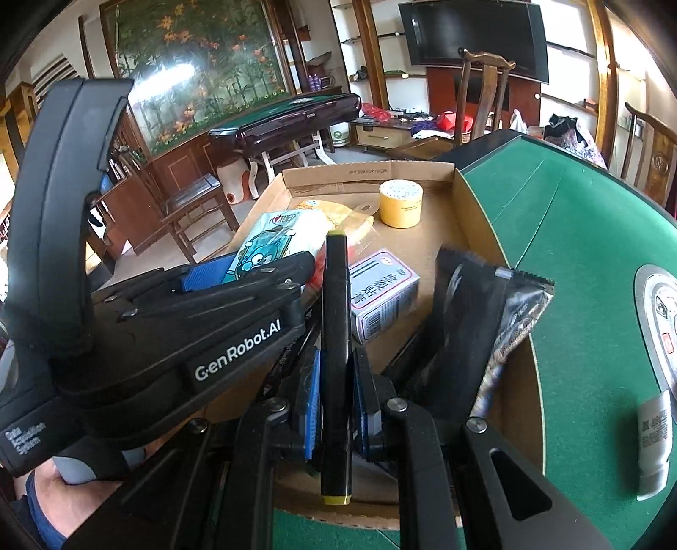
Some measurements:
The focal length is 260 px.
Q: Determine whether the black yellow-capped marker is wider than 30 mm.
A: No
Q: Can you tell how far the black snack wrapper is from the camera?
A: About 105 mm
